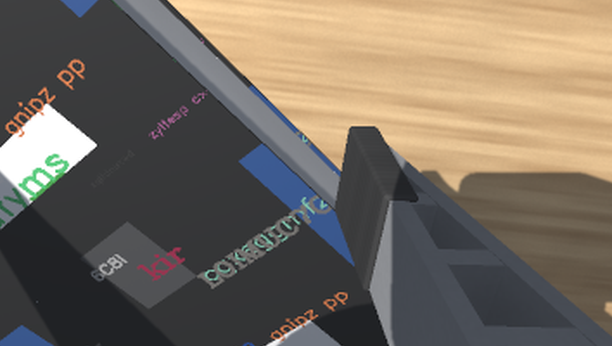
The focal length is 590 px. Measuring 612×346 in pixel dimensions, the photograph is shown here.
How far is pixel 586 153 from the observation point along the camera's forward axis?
0.210 metres

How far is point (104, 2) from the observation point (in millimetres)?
121

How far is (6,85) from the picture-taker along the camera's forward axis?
12.8cm

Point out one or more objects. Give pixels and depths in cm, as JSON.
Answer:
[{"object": "book", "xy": [45, 191], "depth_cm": 14.8}]

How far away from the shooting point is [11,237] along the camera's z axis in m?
0.155

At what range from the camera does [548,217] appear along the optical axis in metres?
0.224

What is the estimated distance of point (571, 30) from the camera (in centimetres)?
18.3
